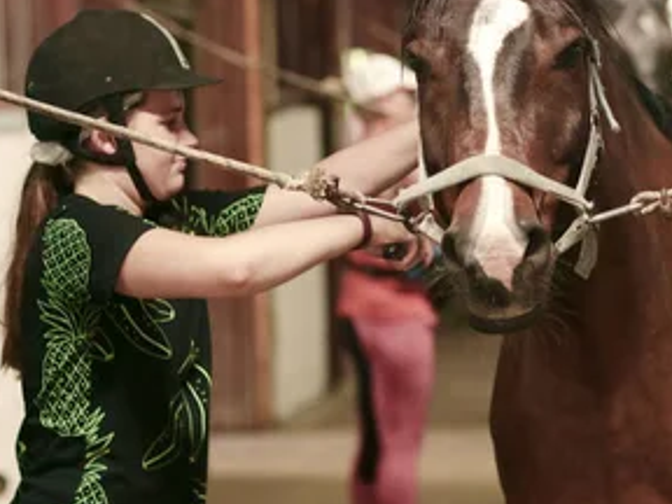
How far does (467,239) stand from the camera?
15.6 feet

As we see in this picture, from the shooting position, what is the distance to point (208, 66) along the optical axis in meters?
16.8

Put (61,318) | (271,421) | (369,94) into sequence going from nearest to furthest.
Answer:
(61,318)
(369,94)
(271,421)

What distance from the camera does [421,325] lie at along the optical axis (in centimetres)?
1152

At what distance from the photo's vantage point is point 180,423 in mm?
5178

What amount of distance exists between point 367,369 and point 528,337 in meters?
5.83

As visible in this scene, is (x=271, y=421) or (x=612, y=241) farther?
(x=271, y=421)

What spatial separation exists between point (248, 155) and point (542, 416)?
1150 cm

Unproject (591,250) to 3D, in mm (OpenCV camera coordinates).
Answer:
(368, -2, 5317)

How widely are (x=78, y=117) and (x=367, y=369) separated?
6.75 m

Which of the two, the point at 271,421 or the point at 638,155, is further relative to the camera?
the point at 271,421

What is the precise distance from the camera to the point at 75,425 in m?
5.08

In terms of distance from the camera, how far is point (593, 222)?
5219 mm

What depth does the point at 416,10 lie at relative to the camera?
5.23m

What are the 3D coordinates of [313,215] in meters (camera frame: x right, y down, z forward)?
(-0.03, -0.06, 5.69)

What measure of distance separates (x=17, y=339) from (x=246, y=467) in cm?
1072

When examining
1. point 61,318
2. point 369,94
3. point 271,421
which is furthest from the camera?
point 271,421

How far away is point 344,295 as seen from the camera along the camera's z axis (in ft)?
38.2

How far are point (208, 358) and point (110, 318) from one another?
0.32 metres

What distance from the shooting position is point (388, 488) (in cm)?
1147

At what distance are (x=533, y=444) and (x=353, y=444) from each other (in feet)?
36.6

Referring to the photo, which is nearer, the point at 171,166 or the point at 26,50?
the point at 171,166

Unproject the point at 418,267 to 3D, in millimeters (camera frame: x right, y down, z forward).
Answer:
(138, 25, 6160)
